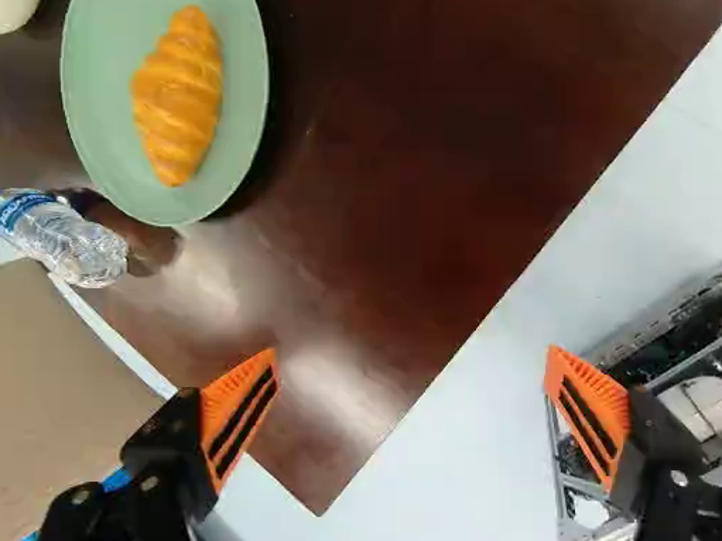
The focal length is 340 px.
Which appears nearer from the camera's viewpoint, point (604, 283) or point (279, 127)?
point (279, 127)

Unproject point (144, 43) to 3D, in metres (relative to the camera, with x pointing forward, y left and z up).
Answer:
(0.339, 0.196, 0.209)

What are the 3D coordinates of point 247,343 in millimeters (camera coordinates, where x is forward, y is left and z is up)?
(363, 113, -75)

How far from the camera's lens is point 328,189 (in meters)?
0.291

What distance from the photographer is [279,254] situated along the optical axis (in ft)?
1.071

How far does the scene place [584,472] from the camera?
58.9 centimetres

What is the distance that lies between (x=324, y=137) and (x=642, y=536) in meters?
0.292

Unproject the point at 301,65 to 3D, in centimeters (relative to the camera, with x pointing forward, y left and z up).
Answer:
(28.1, 4.6, 16.4)

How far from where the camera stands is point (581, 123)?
200 mm

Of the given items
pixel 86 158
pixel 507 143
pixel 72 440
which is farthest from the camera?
pixel 72 440

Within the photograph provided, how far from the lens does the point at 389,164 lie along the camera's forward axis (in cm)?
26.4

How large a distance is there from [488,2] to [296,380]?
0.347m

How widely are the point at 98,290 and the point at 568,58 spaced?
52.7cm

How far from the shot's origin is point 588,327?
858 mm

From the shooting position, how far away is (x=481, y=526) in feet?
3.723

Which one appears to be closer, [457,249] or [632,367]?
[457,249]

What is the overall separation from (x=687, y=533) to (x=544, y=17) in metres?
0.265

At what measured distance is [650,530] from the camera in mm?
77

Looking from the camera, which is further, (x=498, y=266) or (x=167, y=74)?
(x=167, y=74)

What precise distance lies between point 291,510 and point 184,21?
1.784 metres

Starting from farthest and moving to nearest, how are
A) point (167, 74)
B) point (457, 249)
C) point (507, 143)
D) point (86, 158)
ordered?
point (86, 158) > point (167, 74) > point (457, 249) > point (507, 143)

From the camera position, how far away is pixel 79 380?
67.0cm

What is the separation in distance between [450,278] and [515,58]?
157 mm
